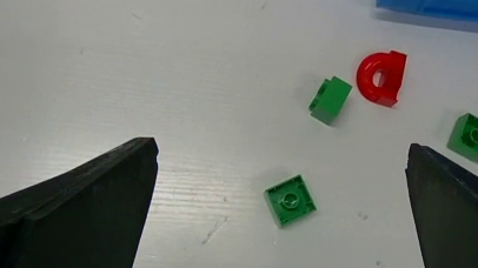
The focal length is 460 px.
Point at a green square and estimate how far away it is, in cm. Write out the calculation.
Position in the image: (291, 202)
Endpoints: (272, 209), (307, 192)
Size in pixels = sqrt((307 - 272)^2 + (209 - 192)^2) = 39 px
True size ≈ 3.2 cm
Distance from the camera = focal length * true size / size in pixels = 460 * 3.2 / 39 = 37.7 cm
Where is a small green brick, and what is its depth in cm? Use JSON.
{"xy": [471, 140], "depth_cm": 41.0}
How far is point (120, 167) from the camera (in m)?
0.121
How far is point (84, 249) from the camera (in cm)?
10.1
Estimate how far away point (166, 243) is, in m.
0.364
